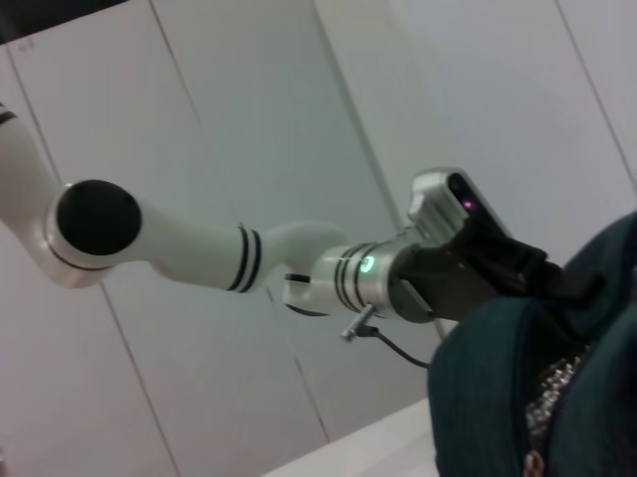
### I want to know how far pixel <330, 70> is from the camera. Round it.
About 1.5 meters.

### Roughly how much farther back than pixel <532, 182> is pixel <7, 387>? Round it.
About 0.5 meters.

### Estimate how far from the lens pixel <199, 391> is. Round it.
About 1.4 meters.

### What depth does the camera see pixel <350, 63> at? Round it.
About 1.4 meters.

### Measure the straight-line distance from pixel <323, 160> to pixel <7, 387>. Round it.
About 0.9 meters.

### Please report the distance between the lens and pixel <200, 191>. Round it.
About 1.5 meters.

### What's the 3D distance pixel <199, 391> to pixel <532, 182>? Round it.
About 0.9 meters.

